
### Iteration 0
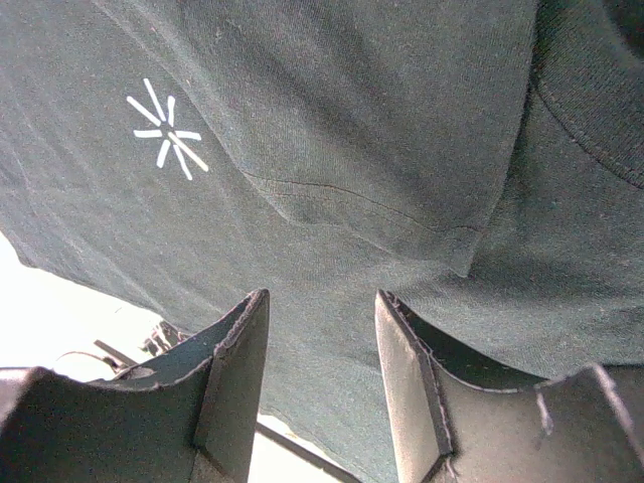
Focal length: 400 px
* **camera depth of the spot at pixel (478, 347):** 0.175 metres

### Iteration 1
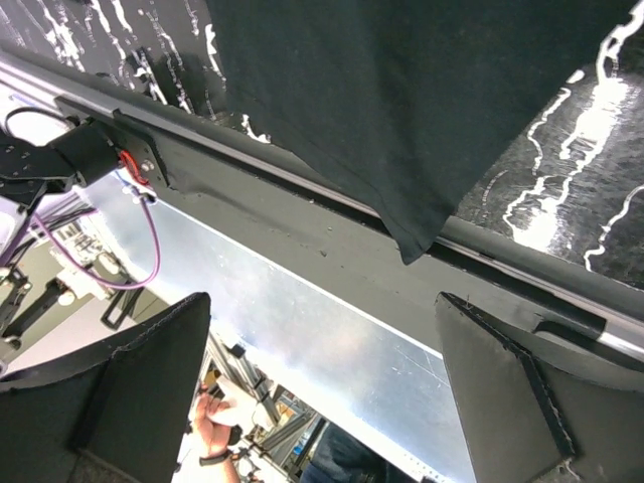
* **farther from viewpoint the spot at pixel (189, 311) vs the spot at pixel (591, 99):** The spot at pixel (591, 99)
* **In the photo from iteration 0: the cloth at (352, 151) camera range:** 0.135 metres
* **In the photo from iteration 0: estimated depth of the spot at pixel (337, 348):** 0.240 metres

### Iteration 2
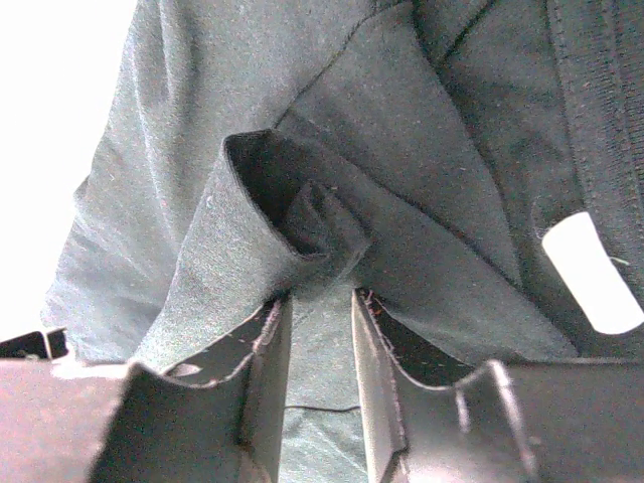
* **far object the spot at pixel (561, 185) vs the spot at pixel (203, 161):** The spot at pixel (203, 161)
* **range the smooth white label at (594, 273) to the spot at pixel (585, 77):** 0.045 metres

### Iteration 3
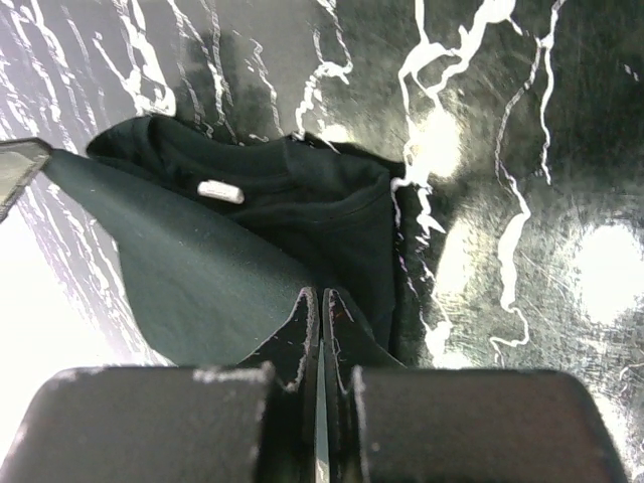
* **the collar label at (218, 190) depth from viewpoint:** 0.249 metres
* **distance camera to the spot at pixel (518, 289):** 0.174 metres
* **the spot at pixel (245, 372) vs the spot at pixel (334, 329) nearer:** The spot at pixel (245, 372)
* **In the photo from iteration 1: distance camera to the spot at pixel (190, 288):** 0.750 metres

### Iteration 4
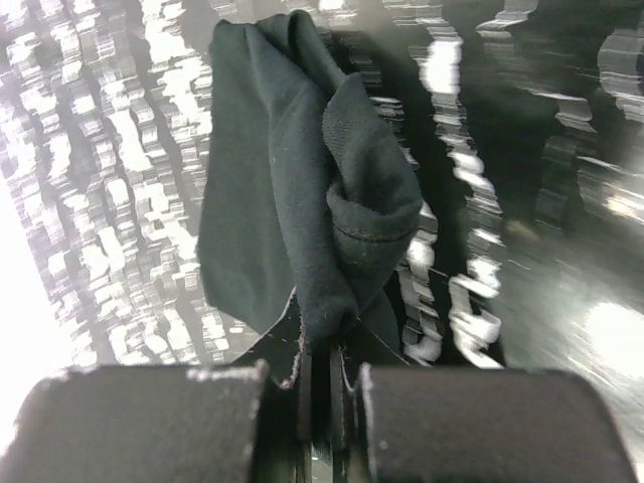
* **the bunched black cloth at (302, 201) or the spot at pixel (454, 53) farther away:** The spot at pixel (454, 53)
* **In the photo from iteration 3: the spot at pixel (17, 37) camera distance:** 0.363 metres
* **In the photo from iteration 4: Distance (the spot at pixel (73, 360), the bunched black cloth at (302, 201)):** 0.675 metres
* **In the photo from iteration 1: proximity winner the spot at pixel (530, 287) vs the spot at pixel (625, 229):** The spot at pixel (625, 229)
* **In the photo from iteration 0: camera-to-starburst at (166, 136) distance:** 0.205 metres
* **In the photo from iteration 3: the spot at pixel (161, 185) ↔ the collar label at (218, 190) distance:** 0.051 metres
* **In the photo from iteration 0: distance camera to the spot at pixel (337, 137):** 0.134 metres
